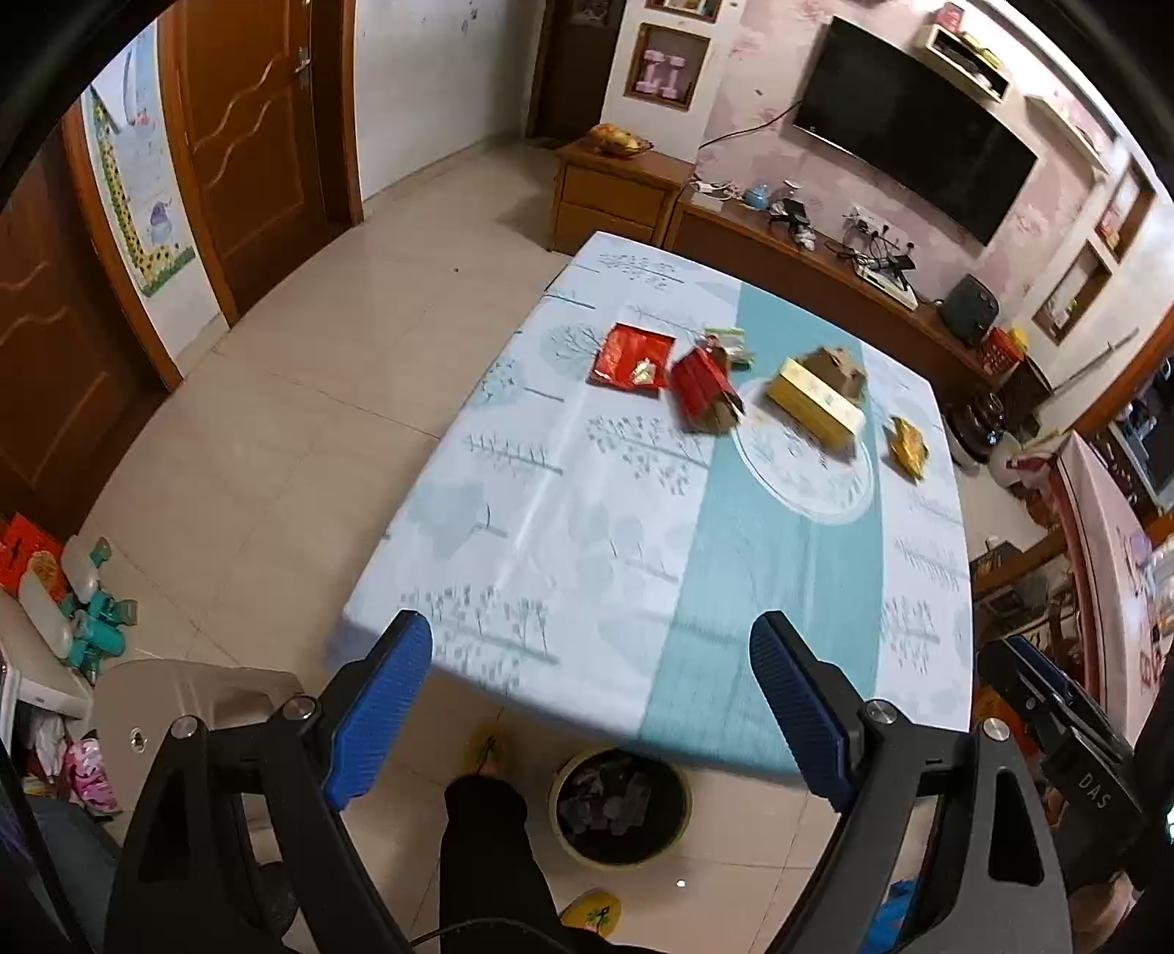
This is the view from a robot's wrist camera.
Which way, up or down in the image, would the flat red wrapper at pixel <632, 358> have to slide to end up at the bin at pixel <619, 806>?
down

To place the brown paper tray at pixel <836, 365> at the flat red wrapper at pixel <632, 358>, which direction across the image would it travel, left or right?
left

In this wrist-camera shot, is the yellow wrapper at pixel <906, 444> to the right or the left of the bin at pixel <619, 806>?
right

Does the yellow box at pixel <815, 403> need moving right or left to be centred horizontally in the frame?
left

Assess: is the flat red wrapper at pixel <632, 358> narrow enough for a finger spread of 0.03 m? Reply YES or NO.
NO

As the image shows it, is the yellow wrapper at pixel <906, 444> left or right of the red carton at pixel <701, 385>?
right

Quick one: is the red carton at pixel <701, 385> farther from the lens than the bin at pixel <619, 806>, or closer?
closer

